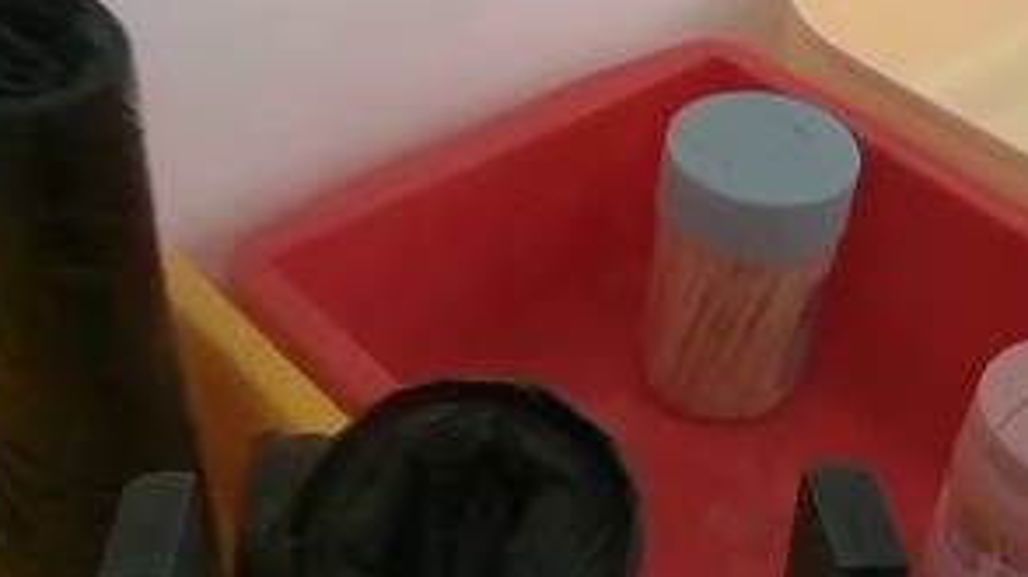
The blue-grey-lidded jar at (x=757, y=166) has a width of 4.3 cm.
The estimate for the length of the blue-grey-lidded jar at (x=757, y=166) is 9.2 cm.
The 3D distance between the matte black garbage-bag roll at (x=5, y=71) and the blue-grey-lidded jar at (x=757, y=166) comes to 19.4 cm.
